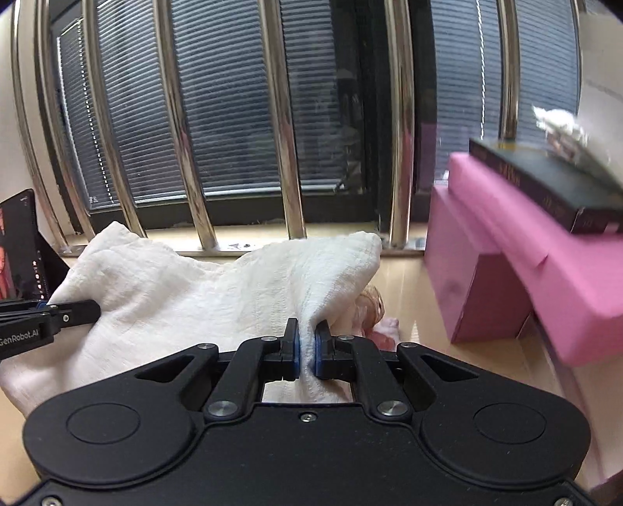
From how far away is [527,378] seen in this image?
172 millimetres

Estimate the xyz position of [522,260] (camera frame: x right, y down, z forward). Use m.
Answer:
(0.125, 0.004, 0.134)

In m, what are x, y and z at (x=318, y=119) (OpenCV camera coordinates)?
(0.015, -0.169, 0.340)

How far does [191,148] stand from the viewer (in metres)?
0.317

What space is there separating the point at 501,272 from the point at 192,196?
34.3 centimetres

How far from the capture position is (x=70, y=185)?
1.184ft

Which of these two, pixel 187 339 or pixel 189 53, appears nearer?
pixel 187 339

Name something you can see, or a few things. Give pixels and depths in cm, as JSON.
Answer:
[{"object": "black box", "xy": [545, 183], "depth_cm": 13.1}]

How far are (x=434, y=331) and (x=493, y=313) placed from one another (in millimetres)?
59

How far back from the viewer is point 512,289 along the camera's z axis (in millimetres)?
176

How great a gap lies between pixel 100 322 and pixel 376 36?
37.1 cm

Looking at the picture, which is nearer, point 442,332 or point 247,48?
point 442,332

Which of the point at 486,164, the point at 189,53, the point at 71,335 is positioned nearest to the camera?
the point at 71,335

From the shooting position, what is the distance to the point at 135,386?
5.7 cm

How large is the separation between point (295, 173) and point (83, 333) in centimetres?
26.3

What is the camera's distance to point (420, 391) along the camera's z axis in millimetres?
66

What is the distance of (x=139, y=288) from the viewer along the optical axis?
185mm

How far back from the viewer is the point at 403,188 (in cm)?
31.1
